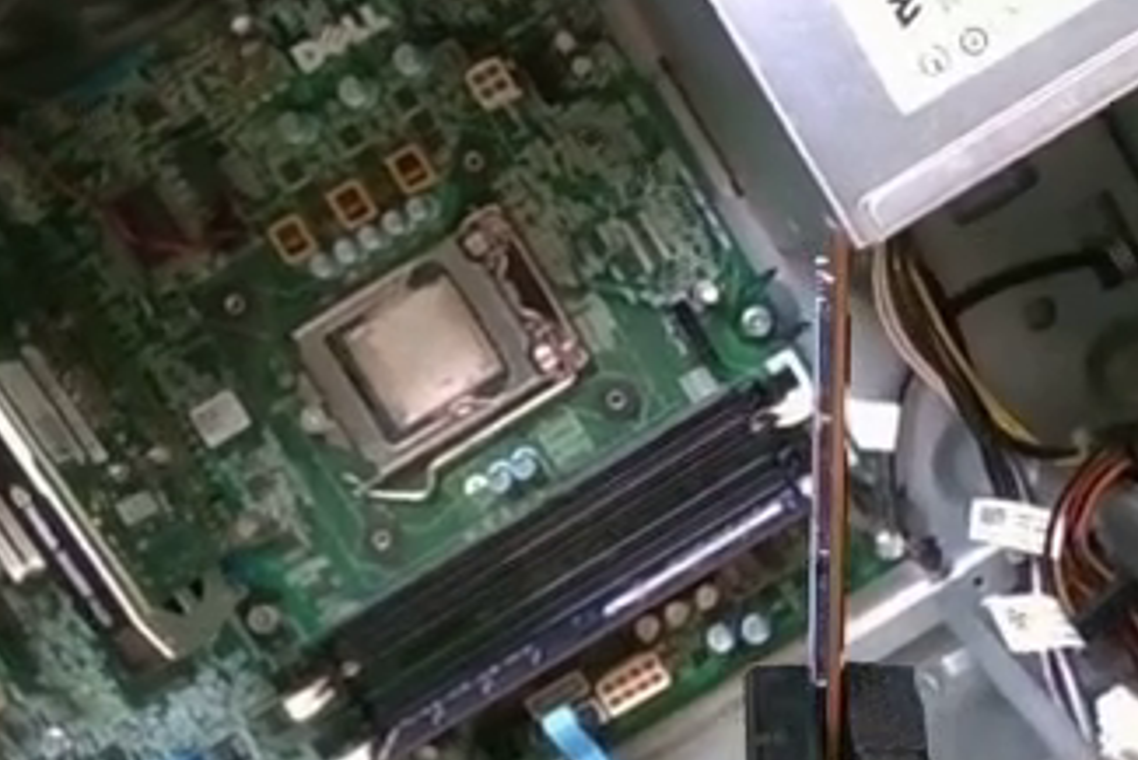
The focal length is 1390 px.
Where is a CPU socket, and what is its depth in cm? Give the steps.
Location: (456, 341)
Edges: (332, 412), (546, 285)
Apparent size = sqrt((546 - 332)^2 + (412 - 285)^2) = 249 px
Actual size: about 6.7 cm
Depth = focal length * actual size / apparent size = 1390 * 6.7 / 249 = 37.4 cm
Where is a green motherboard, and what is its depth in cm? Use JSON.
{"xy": [362, 257], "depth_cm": 37.3}
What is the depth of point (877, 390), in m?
0.39
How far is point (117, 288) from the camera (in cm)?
37.2
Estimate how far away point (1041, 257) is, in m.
0.39
